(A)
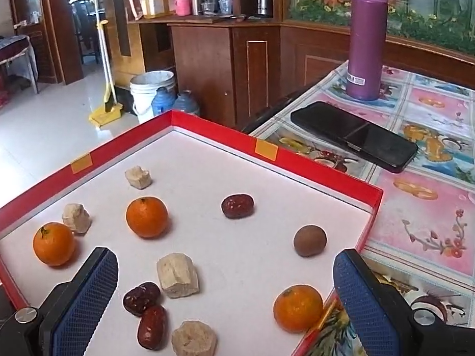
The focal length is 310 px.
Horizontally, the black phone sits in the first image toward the right.
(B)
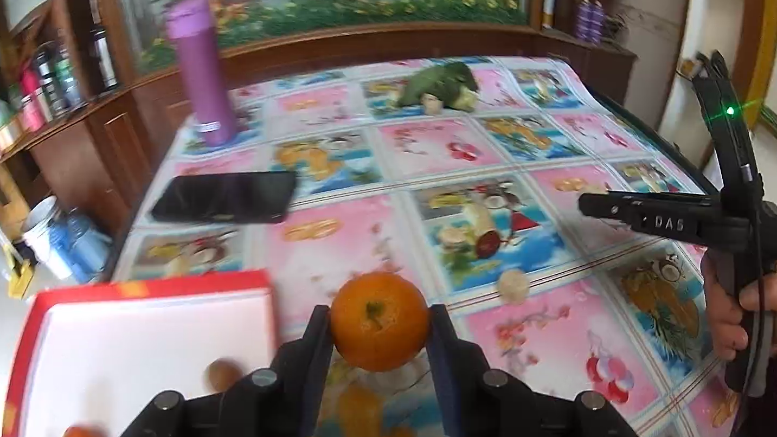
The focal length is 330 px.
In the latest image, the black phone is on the left.
